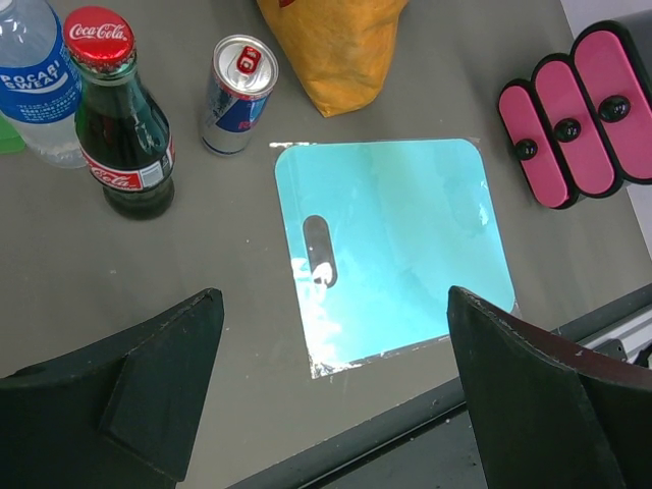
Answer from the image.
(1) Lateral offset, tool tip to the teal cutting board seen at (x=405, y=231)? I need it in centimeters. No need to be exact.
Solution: 9 centimeters right, more or less.
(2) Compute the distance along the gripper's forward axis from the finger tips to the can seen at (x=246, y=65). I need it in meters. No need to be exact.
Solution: It's 0.23 meters.
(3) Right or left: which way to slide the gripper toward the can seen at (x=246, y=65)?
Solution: left
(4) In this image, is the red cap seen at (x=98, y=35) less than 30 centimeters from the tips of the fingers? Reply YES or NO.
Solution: YES
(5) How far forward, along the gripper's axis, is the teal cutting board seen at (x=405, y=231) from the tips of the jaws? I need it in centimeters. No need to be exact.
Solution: 25 centimeters from the fingertips.
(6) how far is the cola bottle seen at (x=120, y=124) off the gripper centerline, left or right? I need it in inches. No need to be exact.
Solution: Close to 5 inches left.
